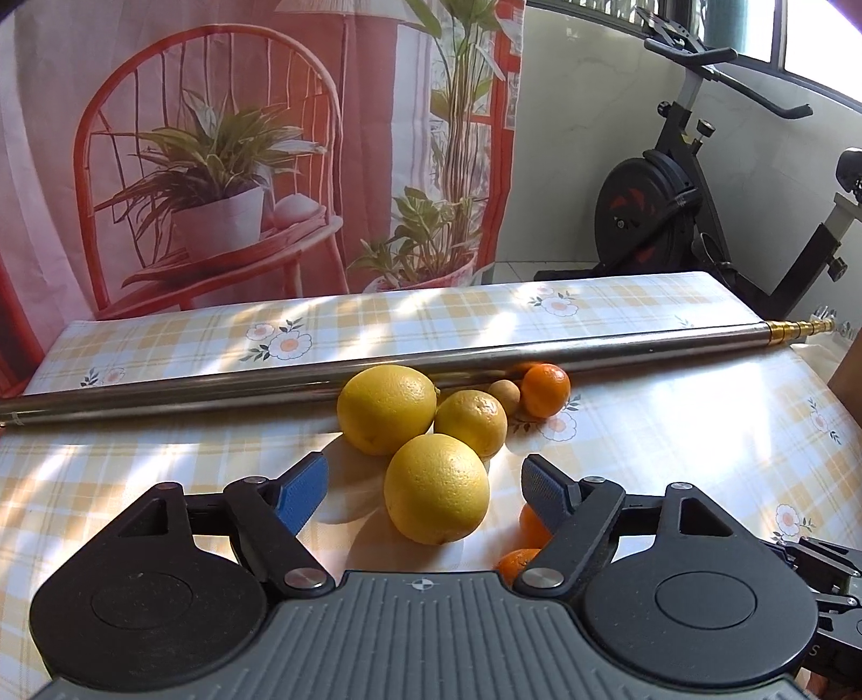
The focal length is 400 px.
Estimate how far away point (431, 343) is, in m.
0.338
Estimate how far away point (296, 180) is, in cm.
53.5
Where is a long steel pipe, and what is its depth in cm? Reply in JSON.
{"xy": [471, 365], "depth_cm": 28.1}
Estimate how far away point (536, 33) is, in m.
0.907
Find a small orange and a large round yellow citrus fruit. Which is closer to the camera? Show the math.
Small orange: at (546, 387), depth ≈ 26.4 cm
Large round yellow citrus fruit: at (435, 484), depth ≈ 18.1 cm
Depths: 18.1 < 26.4
Answer: large round yellow citrus fruit
